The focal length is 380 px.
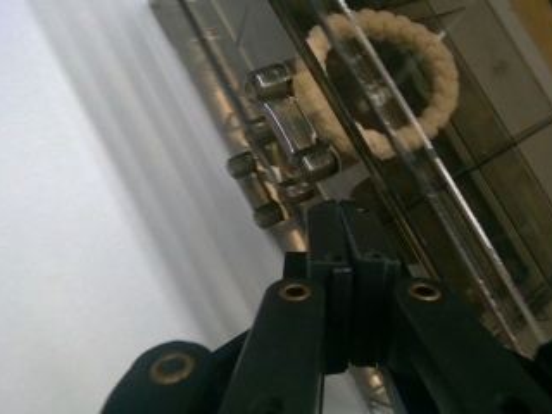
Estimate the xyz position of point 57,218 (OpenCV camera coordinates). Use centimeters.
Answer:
(-8.8, 0.5, 16.0)

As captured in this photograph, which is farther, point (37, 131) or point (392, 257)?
point (37, 131)

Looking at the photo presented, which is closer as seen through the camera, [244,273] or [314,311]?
[314,311]

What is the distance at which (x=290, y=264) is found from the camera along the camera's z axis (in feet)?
0.277

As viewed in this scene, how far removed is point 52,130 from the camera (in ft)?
0.554

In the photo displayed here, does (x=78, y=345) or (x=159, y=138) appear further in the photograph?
(x=159, y=138)

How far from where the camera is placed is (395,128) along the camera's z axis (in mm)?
86

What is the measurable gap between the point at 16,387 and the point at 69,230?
0.058 m

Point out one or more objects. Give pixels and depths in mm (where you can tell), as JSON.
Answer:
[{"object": "handles", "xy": [290, 121], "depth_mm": 107}, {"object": "beaded bracelet", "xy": [388, 78]}]

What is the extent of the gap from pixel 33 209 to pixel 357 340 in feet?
0.467

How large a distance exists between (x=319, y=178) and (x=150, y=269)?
94 millimetres

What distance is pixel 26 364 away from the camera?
0.143 meters

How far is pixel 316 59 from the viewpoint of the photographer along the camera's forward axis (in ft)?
0.305

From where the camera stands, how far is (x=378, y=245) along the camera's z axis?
78 mm

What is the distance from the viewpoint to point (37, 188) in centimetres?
16.1

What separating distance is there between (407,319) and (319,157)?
0.052 metres

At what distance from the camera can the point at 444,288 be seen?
6.7 centimetres

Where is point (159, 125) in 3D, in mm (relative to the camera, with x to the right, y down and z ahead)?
(-55, -39, 183)
